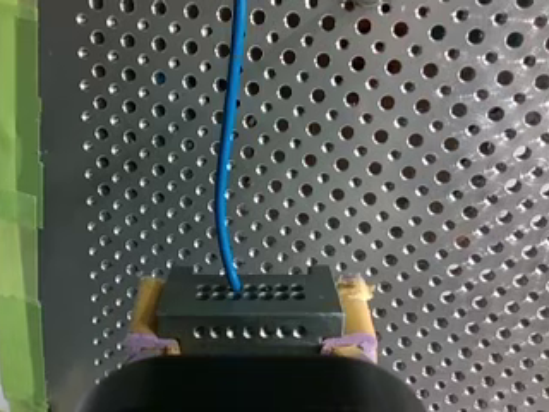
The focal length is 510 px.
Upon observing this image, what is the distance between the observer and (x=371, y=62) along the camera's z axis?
11.80 inches

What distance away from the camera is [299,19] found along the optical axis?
0.299 meters

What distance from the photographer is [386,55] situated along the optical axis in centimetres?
29.7

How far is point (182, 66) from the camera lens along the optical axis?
31.5 cm

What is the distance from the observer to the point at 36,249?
1.243 feet

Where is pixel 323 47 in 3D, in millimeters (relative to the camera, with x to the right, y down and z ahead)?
(28, -90, 300)

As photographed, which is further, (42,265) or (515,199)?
(42,265)

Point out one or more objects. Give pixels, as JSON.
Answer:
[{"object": "blue cable", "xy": [227, 155]}, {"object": "black connector block", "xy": [249, 309]}]

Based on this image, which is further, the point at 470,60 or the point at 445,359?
the point at 445,359

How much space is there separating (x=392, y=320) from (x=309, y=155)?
0.418ft

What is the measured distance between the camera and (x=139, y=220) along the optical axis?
0.356m

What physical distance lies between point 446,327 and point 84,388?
0.291m

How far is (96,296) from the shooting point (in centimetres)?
38.8

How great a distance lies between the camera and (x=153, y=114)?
1.077 feet

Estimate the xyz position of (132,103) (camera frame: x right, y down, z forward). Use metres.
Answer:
(-0.092, -0.066, 0.332)

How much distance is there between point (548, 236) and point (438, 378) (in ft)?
0.403

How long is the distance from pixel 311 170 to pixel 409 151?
0.059m

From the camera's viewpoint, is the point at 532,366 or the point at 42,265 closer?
the point at 532,366
